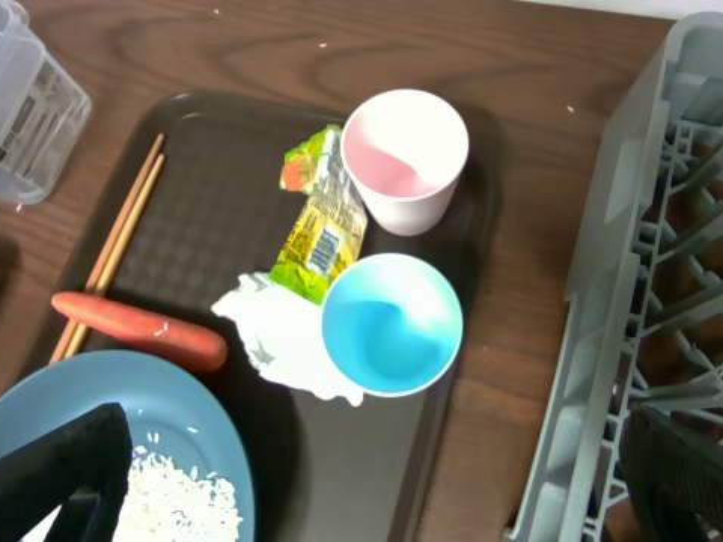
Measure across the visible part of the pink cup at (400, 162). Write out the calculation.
True size ≈ 7.7 cm
Opposite edges: (358, 187), (464, 127)
Size in the image = √((464 − 358)² + (187 − 127)²) = 122 px
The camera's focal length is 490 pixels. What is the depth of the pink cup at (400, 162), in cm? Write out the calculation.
Distance = focal length × true size ÷ size in the image = 490 × 7.7 ÷ 122 = 30.9 cm
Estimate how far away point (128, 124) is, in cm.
42.4
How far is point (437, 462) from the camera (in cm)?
31.4
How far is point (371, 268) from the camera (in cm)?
27.4
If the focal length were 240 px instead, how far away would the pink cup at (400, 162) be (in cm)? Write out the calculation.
Distance = focal length × true size ÷ size in the image = 240 × 7.7 ÷ 122 = 15.1 cm
